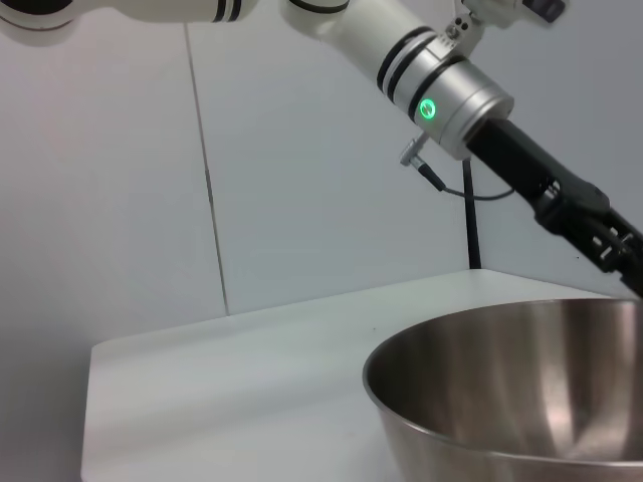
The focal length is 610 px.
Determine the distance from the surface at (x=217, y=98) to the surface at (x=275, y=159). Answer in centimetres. 11.3 cm
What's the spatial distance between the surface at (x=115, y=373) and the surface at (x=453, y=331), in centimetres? 43.4 cm
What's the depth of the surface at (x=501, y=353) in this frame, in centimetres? 42.3 cm
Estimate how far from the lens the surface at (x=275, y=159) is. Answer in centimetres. 86.2 cm
